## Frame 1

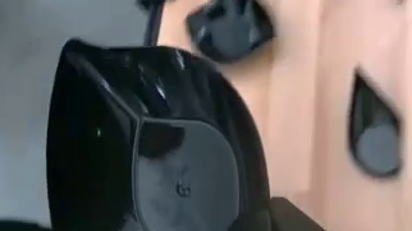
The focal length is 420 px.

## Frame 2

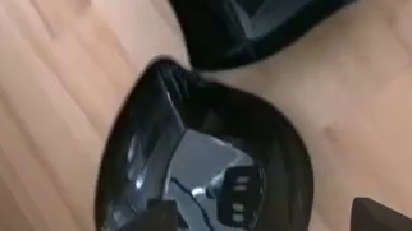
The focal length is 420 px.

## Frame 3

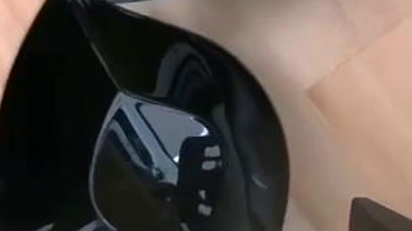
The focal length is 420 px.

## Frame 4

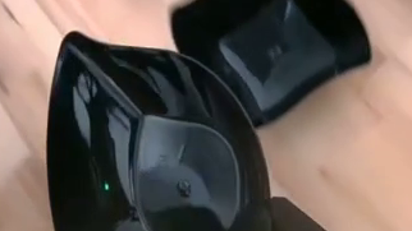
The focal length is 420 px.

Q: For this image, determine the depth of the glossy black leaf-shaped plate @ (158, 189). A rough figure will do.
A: approximately 13 cm
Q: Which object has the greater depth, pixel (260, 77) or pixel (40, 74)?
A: pixel (40, 74)
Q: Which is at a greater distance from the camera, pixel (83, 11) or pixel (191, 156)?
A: pixel (83, 11)
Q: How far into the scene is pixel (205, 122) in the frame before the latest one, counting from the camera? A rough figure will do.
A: approximately 10 cm
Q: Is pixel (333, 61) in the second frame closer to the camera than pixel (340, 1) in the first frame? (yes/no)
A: yes
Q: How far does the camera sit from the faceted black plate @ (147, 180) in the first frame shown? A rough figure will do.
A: approximately 13 cm
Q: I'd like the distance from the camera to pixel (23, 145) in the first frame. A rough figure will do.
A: approximately 180 cm
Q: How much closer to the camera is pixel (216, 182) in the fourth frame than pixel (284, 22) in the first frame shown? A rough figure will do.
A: 31 cm
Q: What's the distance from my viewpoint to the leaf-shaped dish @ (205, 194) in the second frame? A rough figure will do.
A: approximately 15 cm
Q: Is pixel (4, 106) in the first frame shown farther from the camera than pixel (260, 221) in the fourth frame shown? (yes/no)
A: yes
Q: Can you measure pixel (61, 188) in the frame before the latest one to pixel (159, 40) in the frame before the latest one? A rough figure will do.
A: approximately 5 cm
